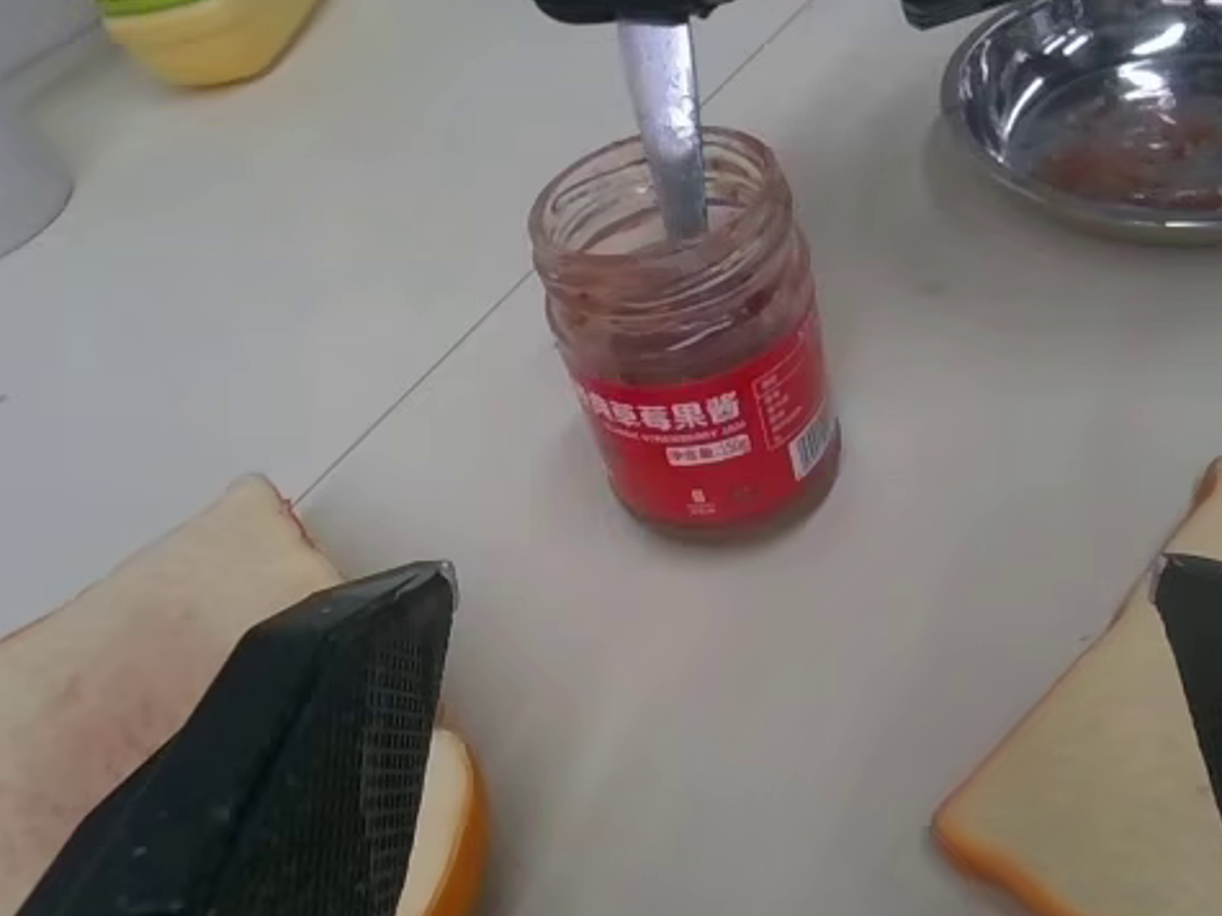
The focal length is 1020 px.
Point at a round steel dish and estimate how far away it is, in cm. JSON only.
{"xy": [1212, 83], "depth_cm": 31.9}
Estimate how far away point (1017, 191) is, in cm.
28.4
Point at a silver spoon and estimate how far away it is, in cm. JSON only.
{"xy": [665, 127], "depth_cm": 19.8}
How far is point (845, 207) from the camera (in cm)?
32.4
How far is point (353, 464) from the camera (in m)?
0.291
